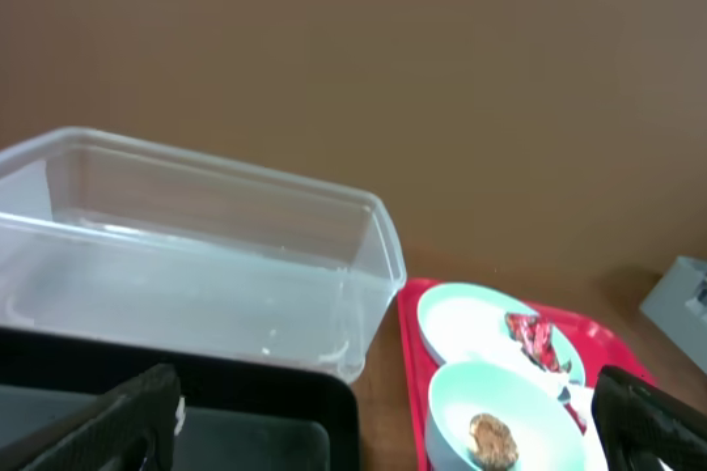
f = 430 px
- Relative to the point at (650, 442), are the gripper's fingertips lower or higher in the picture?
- higher
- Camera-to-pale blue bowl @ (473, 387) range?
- 361 mm
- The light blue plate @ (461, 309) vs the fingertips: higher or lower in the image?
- higher
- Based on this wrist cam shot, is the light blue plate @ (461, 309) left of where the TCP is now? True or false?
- false
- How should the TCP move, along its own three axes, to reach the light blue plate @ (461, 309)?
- right: 83 mm / down: 226 mm / forward: 344 mm
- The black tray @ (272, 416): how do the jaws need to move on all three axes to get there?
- left: 84 mm / down: 178 mm / forward: 145 mm
